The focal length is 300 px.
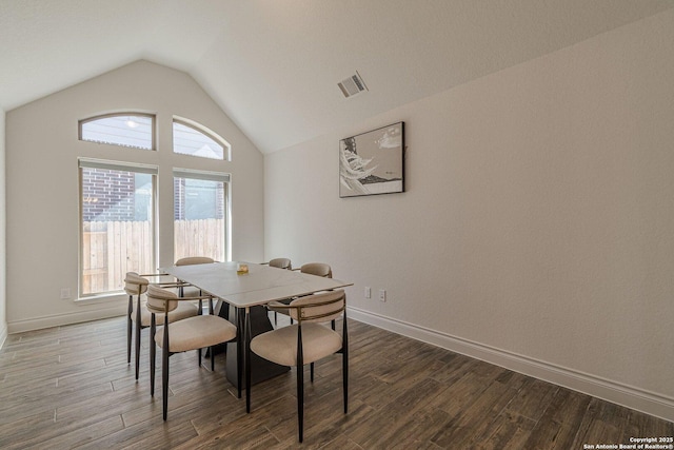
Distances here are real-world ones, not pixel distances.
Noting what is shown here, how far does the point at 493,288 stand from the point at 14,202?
5.13 meters

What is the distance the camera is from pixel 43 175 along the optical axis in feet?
11.5

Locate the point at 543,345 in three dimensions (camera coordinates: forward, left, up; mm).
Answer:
(2328, -1628, -944)

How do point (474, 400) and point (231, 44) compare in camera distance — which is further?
point (231, 44)

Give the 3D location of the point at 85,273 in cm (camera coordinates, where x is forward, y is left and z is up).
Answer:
(385, 327, -63)

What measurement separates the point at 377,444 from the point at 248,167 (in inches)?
180

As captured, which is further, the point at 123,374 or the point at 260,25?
the point at 260,25

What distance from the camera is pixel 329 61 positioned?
3.20 metres

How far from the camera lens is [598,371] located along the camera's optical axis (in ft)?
6.85

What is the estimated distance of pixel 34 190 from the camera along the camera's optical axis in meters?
3.45

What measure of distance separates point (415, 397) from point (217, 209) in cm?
423

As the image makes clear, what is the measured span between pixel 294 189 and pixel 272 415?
11.1 feet

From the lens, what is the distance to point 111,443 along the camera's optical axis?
1.66 meters

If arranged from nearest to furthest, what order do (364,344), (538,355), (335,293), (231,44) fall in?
(335,293)
(538,355)
(364,344)
(231,44)

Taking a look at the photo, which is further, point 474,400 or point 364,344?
point 364,344

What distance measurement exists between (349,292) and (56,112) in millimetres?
4198

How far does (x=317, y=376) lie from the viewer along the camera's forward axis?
241 centimetres

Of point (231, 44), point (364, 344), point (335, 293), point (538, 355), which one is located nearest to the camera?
point (335, 293)

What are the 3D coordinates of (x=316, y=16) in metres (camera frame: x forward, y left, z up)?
(2.84, 0.20, 2.00)

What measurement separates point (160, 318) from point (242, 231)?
9.37 ft

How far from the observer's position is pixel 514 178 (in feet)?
8.11

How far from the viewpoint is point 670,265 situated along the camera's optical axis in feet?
6.02

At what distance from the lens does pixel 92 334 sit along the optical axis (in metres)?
3.28
